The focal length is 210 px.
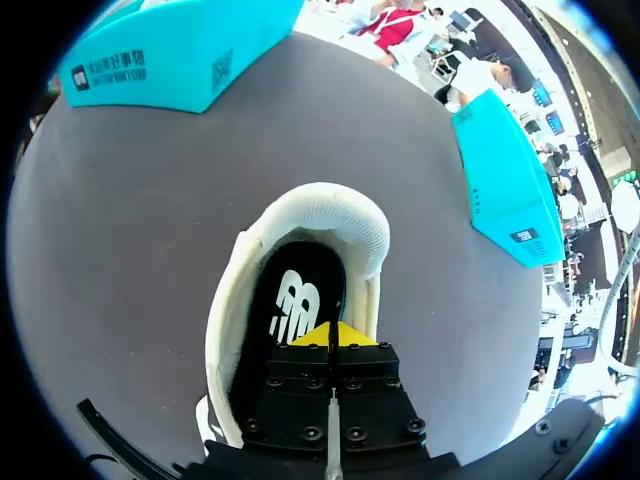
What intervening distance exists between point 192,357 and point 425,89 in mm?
3177

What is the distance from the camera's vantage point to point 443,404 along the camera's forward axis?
20.9 centimetres

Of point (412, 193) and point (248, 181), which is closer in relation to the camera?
point (248, 181)

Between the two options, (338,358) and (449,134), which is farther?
(449,134)

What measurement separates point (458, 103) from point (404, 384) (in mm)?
1512

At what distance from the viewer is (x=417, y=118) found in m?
0.31

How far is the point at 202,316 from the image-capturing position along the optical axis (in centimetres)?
13.5

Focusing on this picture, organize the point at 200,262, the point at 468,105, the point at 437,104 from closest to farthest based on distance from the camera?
1. the point at 200,262
2. the point at 468,105
3. the point at 437,104

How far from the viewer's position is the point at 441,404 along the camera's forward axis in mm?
207

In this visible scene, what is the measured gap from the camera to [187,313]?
0.13m

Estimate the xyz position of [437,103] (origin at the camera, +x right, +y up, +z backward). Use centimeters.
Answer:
(24.5, 34.0, -37.3)

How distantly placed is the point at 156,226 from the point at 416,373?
0.31m

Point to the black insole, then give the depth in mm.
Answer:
[295, 301], 124 mm

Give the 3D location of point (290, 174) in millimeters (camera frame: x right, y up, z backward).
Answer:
(-42, 68, -190)

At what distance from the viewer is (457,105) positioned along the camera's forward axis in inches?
38.33

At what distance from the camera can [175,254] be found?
135 millimetres

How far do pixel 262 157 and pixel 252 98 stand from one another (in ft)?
0.31

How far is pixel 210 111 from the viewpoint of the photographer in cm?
16.7
